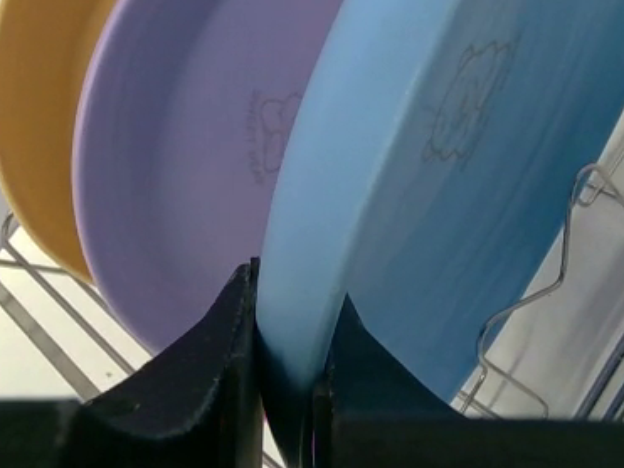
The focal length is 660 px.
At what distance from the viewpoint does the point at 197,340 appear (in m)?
0.101

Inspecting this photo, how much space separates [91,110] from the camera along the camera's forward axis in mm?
185

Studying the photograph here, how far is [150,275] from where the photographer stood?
0.234 m

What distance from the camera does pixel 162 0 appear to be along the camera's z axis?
193 mm

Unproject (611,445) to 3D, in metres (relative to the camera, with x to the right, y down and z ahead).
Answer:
(0.015, 0.010, 0.033)

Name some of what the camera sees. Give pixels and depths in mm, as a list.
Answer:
- round orange-yellow plate (73, 51): 246 mm
- round lavender purple plate (207, 118): 236 mm
- round blue plate (510, 85): 183 mm

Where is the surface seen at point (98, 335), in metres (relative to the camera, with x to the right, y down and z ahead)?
(-0.130, 0.062, 0.406)

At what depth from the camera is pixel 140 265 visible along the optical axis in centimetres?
22.9

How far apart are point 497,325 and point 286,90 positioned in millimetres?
117

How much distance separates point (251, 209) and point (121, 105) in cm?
7.6

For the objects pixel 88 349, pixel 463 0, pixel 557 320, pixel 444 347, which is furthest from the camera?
pixel 88 349

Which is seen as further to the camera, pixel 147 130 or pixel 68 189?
pixel 68 189

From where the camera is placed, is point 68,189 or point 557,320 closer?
point 68,189

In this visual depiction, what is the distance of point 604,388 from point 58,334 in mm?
319

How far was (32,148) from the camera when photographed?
24.3cm

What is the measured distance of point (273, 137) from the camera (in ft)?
0.843

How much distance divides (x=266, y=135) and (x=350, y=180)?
0.578 feet

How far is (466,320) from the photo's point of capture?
0.725ft
